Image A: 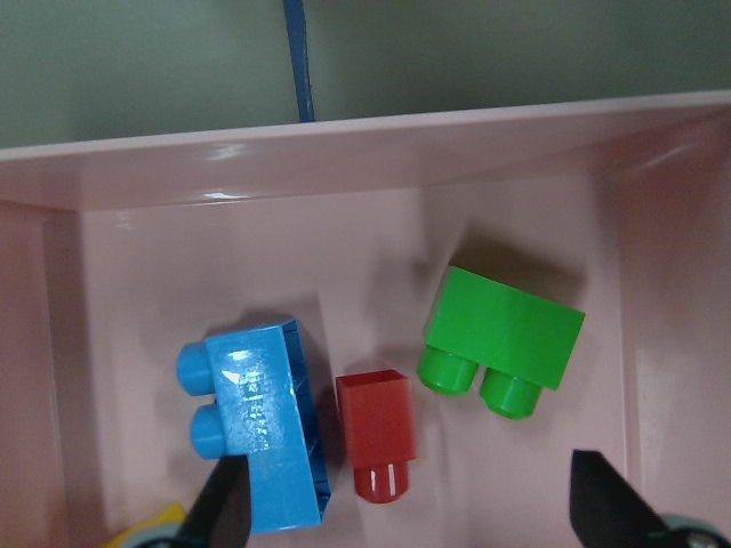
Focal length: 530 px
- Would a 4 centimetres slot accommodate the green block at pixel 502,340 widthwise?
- no
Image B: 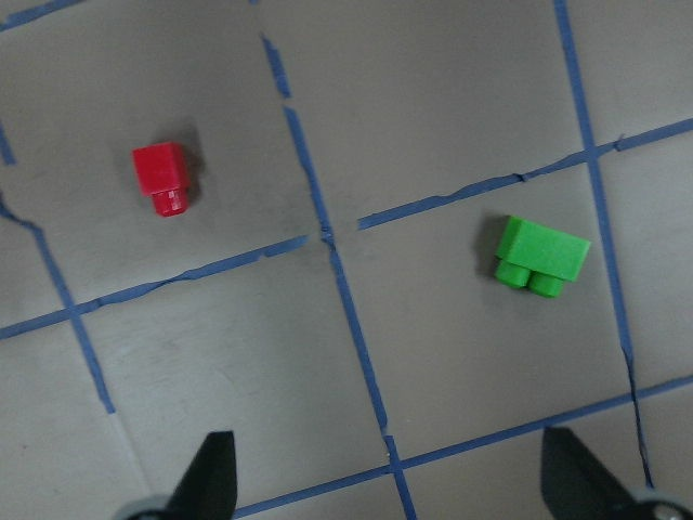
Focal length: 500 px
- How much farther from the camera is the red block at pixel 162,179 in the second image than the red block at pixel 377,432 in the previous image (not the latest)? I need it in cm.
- 15.6 centimetres
